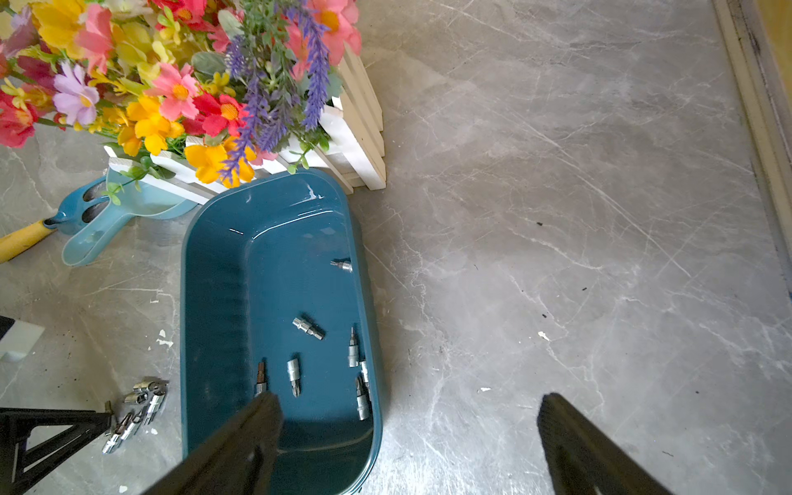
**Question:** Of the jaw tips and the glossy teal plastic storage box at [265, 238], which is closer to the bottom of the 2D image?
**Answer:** the jaw tips

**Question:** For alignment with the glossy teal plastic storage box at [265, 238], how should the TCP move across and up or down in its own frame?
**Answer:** left: 16.1 cm, then down: 4.4 cm

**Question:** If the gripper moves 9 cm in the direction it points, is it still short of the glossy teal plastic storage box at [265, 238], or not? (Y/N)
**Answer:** Y

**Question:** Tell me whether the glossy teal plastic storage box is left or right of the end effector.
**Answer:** left

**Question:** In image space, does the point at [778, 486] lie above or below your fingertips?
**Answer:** below

